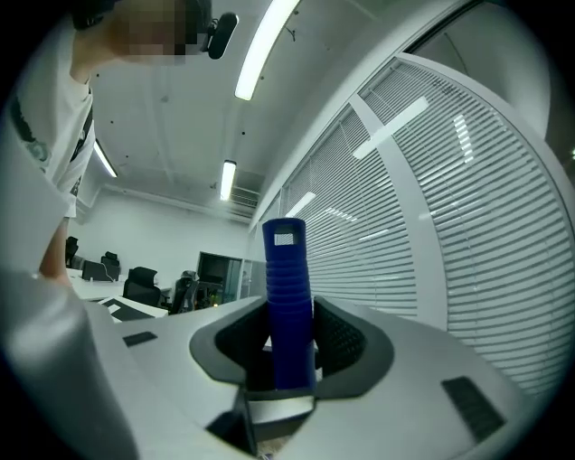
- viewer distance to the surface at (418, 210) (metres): 0.3
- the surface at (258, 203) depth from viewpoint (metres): 3.2
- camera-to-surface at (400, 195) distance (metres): 0.4
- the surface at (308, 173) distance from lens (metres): 1.2
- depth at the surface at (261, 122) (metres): 2.0
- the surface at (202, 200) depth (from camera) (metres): 3.4
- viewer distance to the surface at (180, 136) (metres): 2.0
